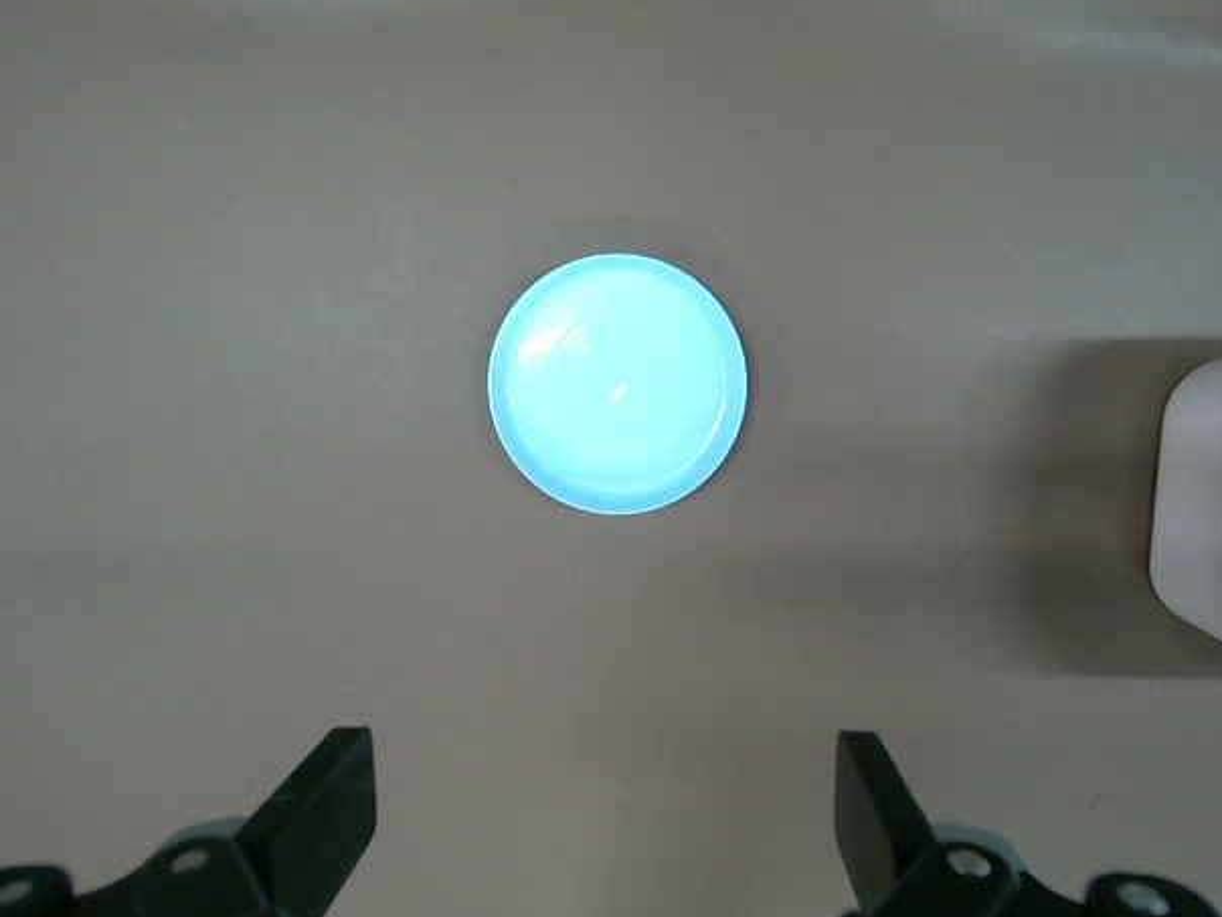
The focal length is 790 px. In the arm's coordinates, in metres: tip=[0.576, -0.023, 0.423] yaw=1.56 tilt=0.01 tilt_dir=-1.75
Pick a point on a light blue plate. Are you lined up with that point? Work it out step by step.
Light blue plate: pixel (618, 367)
Spot straight below the gripper: (644, 511)
Error right in the image ≈ -0.016 m
Error up in the image ≈ 0.108 m
Image right, in the arm's axes = (cos(yaw), sin(yaw)) = (cos(1.56), sin(1.56)) = (0.011, 1.000)
Image up, in the arm's axes = (-sin(yaw), cos(yaw)) = (-1.000, 0.011)
Move = error right * image right + error up * image up = -0.016 * (0.011, 1.000) + 0.108 * (-1.000, 0.011) = (-0.108, -0.015) m
Goal = tip + move = (0.576, -0.023) + (-0.108, -0.015) = (0.468, -0.038) m
Length of the move = sqrt((-0.108)^2 + (-0.015)^2) = 0.109 m
Lined up (within 0.02 m)? 0.109 >= 0.02, so no
